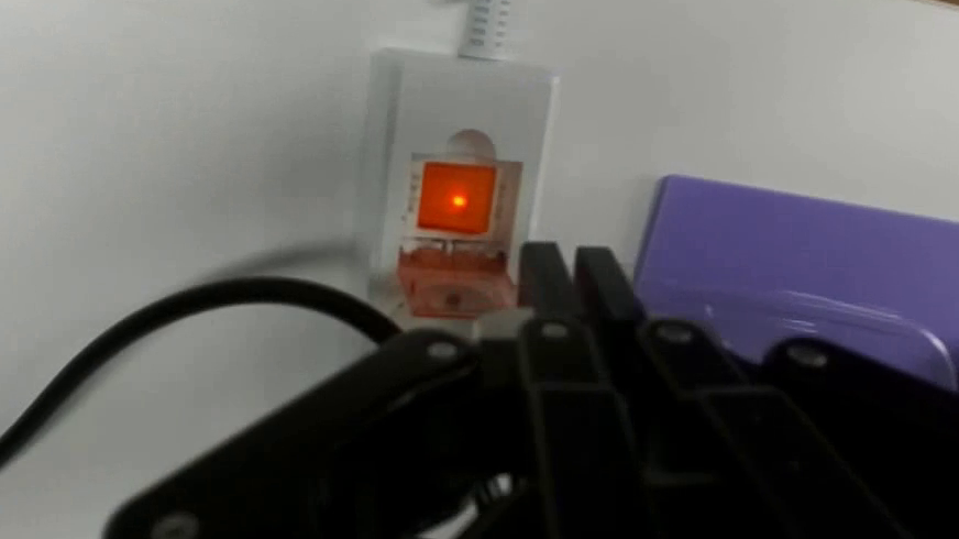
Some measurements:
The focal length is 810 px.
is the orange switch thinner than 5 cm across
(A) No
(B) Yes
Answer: B
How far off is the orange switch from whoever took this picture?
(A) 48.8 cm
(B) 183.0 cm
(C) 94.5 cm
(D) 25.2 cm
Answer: D
